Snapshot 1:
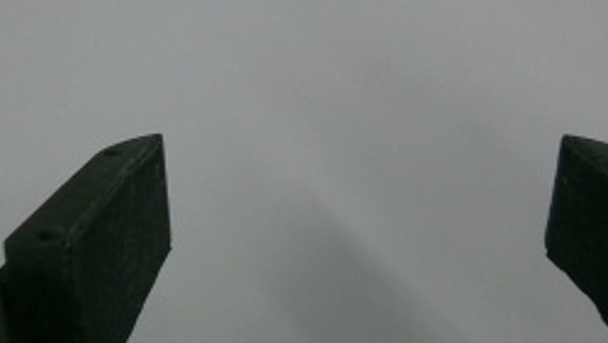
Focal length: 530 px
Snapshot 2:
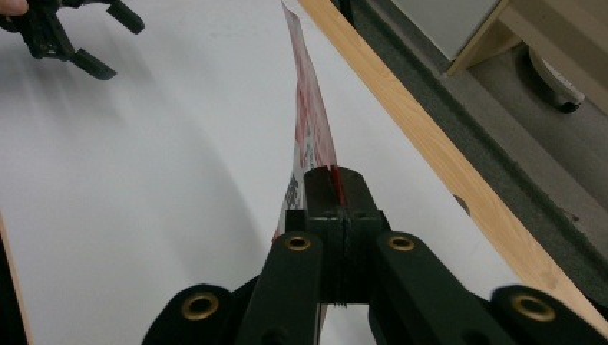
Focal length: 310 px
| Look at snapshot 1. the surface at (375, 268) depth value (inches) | 6 |
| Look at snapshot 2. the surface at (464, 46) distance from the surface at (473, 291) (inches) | 52 |
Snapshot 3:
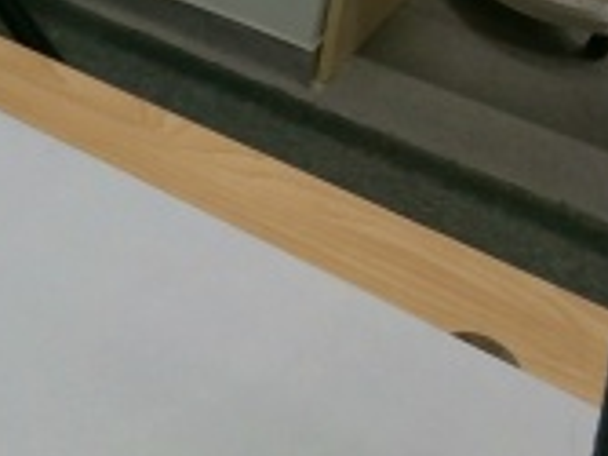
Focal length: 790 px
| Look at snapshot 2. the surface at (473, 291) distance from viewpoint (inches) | 15 |
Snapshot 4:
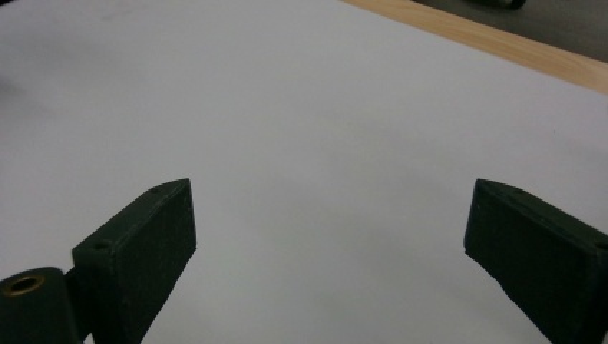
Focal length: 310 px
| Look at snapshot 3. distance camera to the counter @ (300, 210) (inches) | 20 |
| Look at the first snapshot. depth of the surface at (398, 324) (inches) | 6 |
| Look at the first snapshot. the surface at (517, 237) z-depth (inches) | 6 |
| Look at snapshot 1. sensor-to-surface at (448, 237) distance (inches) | 6 |
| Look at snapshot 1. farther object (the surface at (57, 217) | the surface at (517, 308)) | surface at (517, 308) |
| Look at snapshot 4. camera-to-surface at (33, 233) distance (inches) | 8 |
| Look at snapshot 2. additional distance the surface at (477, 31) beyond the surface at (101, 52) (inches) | 34 |
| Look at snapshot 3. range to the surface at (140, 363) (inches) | 15 |
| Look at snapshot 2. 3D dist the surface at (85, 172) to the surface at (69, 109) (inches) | 4 |
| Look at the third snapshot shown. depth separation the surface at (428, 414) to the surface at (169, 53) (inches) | 51 |
